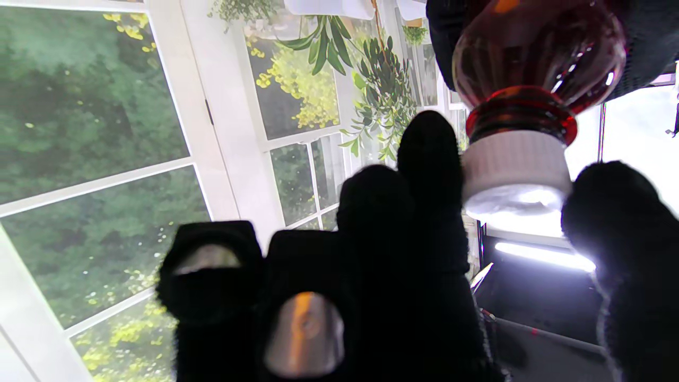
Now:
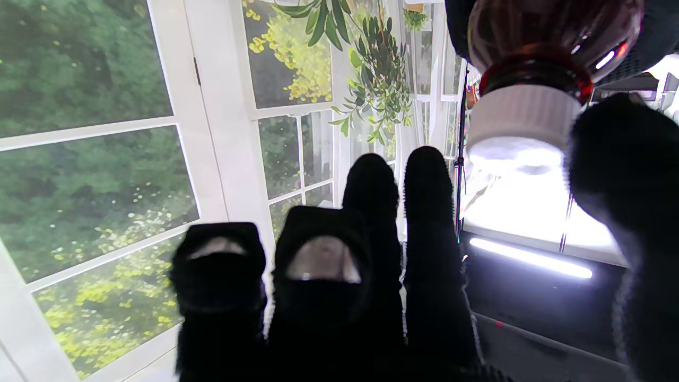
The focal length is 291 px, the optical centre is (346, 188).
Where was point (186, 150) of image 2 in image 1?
[204, 187]
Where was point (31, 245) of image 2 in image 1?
[67, 293]
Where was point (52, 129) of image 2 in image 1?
[80, 182]
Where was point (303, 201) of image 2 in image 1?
[320, 225]
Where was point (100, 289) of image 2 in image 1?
[132, 329]
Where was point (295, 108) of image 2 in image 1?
[305, 135]
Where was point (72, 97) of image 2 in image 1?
[97, 151]
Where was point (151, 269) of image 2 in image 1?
hidden
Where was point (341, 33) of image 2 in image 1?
[343, 58]
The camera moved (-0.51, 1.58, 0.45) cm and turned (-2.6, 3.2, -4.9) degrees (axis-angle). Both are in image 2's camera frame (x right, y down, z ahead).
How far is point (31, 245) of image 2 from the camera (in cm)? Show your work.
Same point in image 1: (67, 293)
Lens distortion: too large to triangulate
Estimated depth ≈ 33.6 cm
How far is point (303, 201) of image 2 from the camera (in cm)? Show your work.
Same point in image 1: (320, 225)
Lens distortion: small
Without the rotation = (320, 225) rotated by (2.6, -3.2, 4.9) degrees = (301, 209)
Shift in y = 209 - 201 = 8 px, too small to triangulate
Estimated depth ≈ 67.6 cm
